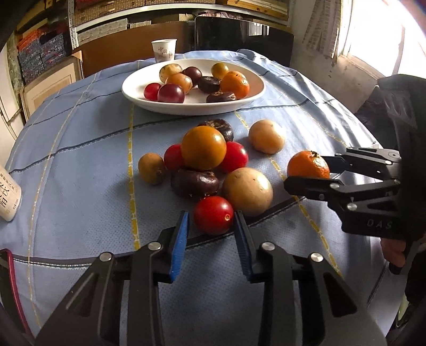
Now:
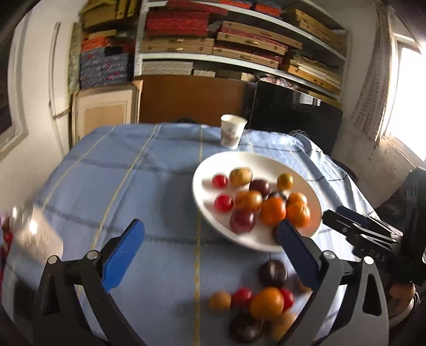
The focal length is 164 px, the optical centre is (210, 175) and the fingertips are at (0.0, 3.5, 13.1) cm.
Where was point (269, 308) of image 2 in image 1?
[202, 143]
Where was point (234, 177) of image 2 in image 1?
[163, 72]
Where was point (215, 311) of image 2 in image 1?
[147, 179]
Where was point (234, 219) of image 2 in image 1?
[160, 95]
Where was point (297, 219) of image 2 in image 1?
[233, 87]
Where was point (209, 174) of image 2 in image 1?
[143, 81]
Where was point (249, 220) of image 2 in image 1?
[175, 91]
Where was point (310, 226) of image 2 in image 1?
[250, 93]
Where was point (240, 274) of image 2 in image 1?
[177, 142]
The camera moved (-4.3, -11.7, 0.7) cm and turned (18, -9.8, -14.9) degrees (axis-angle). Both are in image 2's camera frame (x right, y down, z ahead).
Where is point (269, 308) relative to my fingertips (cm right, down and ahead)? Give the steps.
Same point in image 1: (202, 143)
Lens distortion: too large to triangulate
Depth ≈ 11.7 cm
Right of the camera ≈ 6.0 cm
Down from the camera ≈ 13.6 cm
From the fingertips = (right, down, depth) - fingertips = (6.0, 13.6, 11.7) - (0.0, 3.5, 13.1) = (6.0, 10.1, -1.4) cm
Would closing now pinch that exact spot? no
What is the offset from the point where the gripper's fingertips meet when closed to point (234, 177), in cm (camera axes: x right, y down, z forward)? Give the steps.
Same point in image 1: (163, 72)
Lens distortion: too large to triangulate
Depth ≈ 30.0 cm
Right of the camera ≈ 4.5 cm
Down from the camera ≈ 0.5 cm
From the fingertips = (right, down, depth) - fingertips = (4.5, 0.5, 30.0) - (0.0, 3.5, 13.1) = (4.5, -3.0, 16.9) cm
Would closing now pinch that exact spot? no
